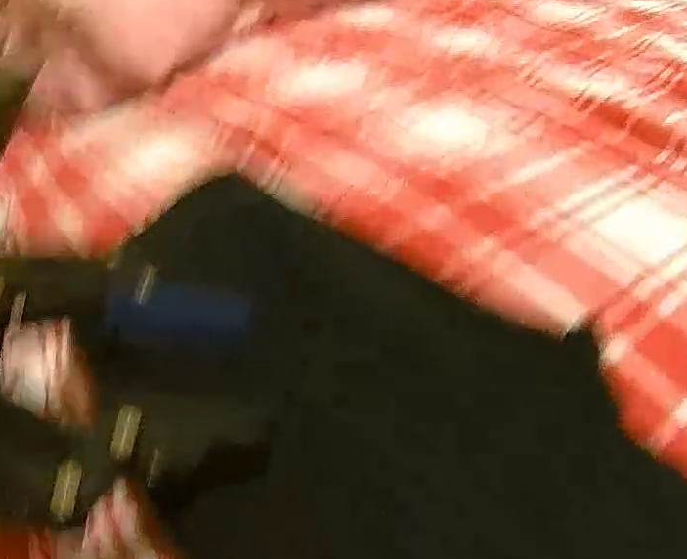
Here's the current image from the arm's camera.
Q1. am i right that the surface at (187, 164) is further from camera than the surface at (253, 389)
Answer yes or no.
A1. Yes

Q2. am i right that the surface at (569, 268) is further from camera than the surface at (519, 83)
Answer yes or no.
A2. No

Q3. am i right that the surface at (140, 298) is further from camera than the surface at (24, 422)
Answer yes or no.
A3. Yes

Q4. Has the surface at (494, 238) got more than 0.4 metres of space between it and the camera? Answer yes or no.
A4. No

